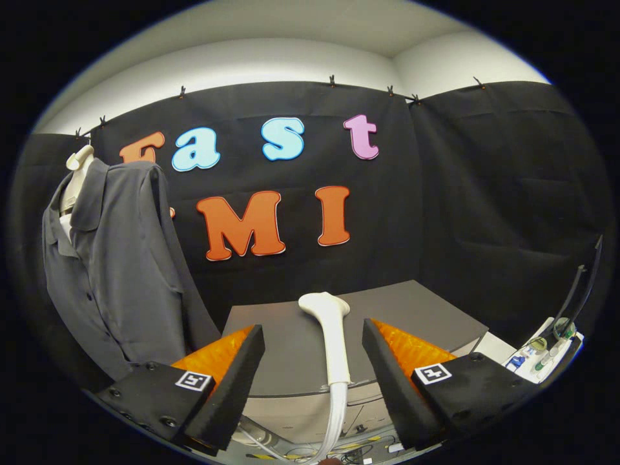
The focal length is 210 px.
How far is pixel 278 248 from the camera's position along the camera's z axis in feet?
3.131

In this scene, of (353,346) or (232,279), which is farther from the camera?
(232,279)

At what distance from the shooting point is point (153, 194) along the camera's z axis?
0.255 metres

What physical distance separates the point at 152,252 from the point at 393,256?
1.169 m

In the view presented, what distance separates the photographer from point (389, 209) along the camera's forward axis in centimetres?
110.2

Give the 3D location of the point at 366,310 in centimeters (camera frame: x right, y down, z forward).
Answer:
(13.4, 21.4, 44.9)

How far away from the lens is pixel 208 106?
29.14 inches

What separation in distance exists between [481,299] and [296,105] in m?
1.460

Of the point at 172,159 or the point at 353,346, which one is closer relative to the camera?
the point at 353,346

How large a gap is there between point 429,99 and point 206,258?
1609 mm

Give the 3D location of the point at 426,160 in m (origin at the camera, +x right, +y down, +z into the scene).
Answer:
(0.691, -0.495, 1.023)

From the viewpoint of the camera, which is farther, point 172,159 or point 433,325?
point 172,159

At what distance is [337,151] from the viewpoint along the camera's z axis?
37.98 inches

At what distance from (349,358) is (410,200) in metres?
1.076

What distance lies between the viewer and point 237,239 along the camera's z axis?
34.94 inches

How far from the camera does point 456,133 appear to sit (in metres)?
0.750

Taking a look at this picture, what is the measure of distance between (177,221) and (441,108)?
5.059ft

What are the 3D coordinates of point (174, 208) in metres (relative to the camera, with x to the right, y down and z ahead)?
(-0.603, -0.124, 0.778)

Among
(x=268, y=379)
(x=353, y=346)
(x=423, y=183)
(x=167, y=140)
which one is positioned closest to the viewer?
(x=268, y=379)

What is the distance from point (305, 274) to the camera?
102.3 centimetres

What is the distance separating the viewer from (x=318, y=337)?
1.222 ft

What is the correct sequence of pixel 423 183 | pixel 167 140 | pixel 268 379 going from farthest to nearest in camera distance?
pixel 423 183, pixel 167 140, pixel 268 379

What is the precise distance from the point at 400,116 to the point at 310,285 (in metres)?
1.287
